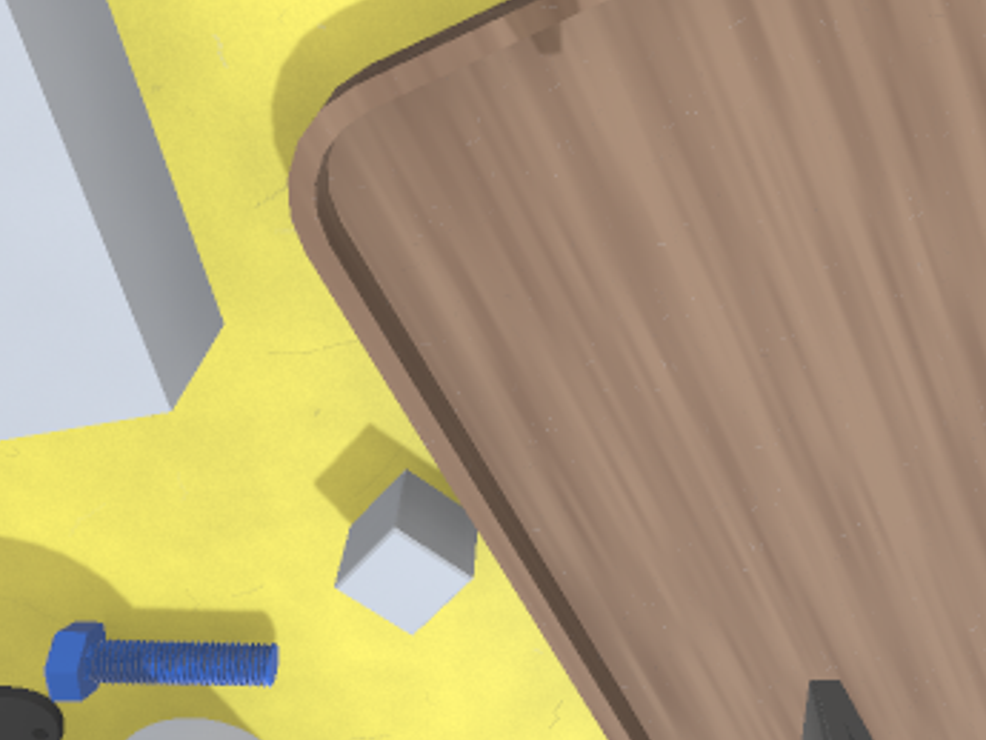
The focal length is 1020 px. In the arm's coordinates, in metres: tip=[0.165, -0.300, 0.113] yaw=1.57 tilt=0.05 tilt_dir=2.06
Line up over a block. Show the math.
Block: at (407, 552)
Going straight down, the gripper lands at: (441, 333)
Gap right in the picture ~ -0.008 m
Gap up in the picture ~ -0.043 m
Picture right, in the arm's axes = (cos(yaw), sin(yaw)) = (cos(1.57), sin(1.57)) = (0.001, 1.000)
Picture up, in the arm's axes = (-sin(yaw), cos(yaw)) = (-1.000, 0.001)
Move = gap right * picture right + gap up * picture up = -0.008 * (0.001, 1.000) + (-0.043) * (-1.000, 0.001) = (0.043, -0.008) m
Target = tip + move = (0.165, -0.300) + (0.043, -0.008) = (0.208, -0.308) m
Distance to move = sqrt(0.043**2 + (-0.008)**2) = 0.044 m
Lined up to begin with (within 0.02 m)? 0.044 >= 0.02, so no
